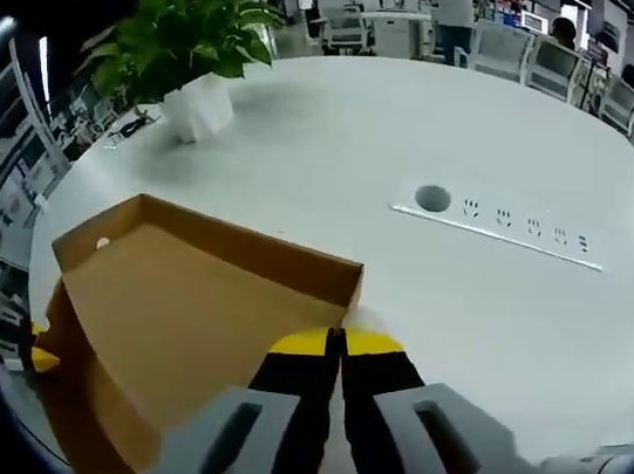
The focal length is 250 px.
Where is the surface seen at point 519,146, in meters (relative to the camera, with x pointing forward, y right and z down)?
(0.277, 0.323, -0.140)

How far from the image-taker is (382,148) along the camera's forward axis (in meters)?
0.32

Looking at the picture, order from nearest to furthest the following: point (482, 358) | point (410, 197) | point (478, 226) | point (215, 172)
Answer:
1. point (482, 358)
2. point (478, 226)
3. point (410, 197)
4. point (215, 172)

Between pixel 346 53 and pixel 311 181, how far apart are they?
3359 mm

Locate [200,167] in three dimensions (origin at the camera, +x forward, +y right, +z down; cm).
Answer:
(38.0, -20.1, -11.5)

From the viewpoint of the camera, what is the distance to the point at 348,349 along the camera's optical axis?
8.8cm

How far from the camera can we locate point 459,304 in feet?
0.59

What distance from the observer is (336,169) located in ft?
1.01

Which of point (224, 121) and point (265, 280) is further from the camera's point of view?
point (224, 121)

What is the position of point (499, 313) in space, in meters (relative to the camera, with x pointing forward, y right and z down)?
(0.165, 0.157, 0.071)

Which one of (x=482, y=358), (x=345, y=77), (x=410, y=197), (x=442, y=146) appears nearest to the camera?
(x=482, y=358)

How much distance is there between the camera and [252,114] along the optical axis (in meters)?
0.47

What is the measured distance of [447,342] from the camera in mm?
166

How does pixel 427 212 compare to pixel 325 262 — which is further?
pixel 427 212

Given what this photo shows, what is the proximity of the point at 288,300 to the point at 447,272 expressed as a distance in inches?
5.56

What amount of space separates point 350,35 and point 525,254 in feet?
10.08

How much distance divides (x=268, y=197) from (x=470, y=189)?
248 mm

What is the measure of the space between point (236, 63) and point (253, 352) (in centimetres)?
43.5

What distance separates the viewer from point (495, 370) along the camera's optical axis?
5.49 inches

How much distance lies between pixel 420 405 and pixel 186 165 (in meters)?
0.47

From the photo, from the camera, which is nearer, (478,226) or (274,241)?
(274,241)

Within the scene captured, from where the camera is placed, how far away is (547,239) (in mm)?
186

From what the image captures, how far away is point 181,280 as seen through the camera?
0.695 ft
